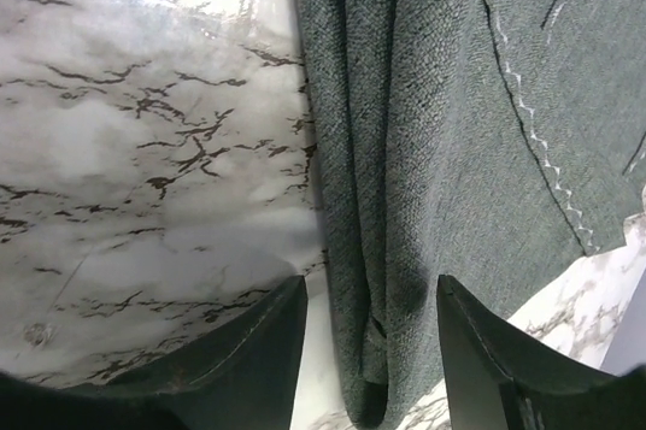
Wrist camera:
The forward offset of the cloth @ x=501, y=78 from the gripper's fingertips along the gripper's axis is seven centimetres.
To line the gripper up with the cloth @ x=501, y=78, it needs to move five centimetres to the right.
